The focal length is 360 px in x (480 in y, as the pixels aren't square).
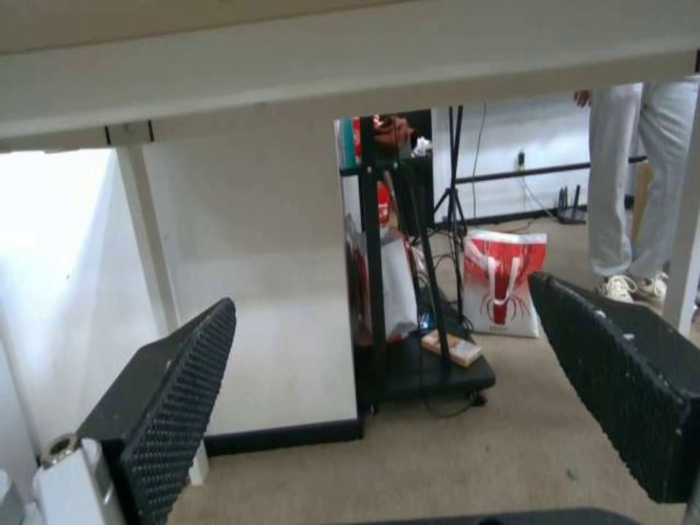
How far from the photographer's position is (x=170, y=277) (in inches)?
35.20

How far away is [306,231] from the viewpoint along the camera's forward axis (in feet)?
2.889

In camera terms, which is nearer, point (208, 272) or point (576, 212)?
point (208, 272)

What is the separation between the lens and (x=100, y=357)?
0.938 meters

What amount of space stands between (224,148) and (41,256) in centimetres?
51.3

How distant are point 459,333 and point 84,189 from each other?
1.151 m

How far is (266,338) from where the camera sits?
93.7 cm

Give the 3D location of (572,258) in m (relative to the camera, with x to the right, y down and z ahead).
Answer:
(1.317, -0.046, 2.102)

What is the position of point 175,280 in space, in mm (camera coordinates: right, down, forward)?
(-443, 22, 897)

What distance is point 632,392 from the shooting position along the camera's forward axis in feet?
0.246

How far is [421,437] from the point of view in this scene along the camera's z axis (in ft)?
3.240

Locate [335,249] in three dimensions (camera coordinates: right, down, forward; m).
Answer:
(-0.037, -0.035, 0.891)

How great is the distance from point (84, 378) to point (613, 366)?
118.4 cm

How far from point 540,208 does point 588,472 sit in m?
2.498

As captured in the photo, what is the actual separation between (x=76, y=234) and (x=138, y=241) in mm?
247

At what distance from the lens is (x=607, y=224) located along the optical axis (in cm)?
143.3

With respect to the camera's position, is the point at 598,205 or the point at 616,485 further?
the point at 598,205

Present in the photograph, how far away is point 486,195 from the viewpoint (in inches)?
116.60

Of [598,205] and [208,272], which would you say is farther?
[598,205]

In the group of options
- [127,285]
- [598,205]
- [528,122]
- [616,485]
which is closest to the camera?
[616,485]

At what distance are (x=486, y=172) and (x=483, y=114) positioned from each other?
1.161ft

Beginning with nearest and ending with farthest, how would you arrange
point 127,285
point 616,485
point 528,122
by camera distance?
1. point 616,485
2. point 127,285
3. point 528,122

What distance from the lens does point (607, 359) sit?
0.082 metres
